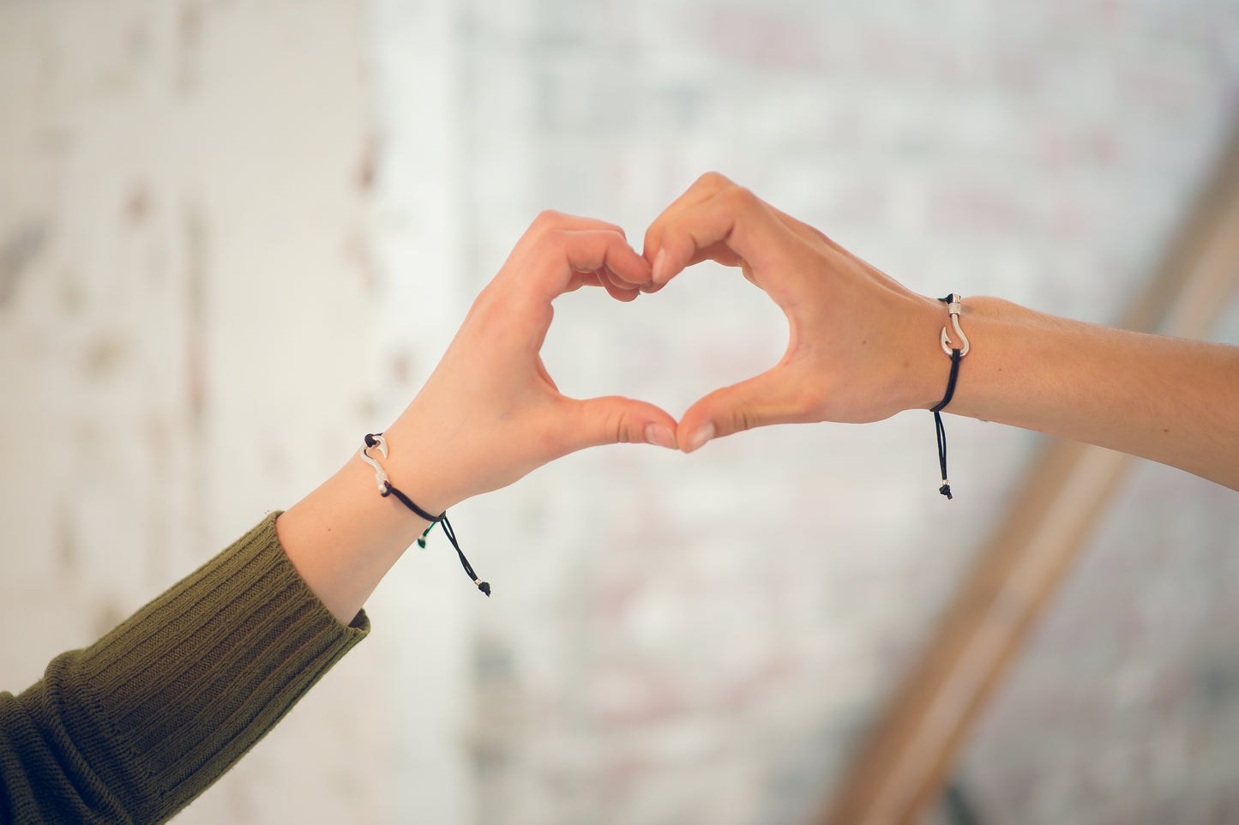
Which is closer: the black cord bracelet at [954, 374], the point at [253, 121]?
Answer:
the black cord bracelet at [954, 374]
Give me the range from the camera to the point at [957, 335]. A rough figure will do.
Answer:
approx. 42 centimetres
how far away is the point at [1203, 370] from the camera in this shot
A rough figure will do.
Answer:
approx. 41 centimetres
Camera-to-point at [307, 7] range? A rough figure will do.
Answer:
approx. 57 centimetres
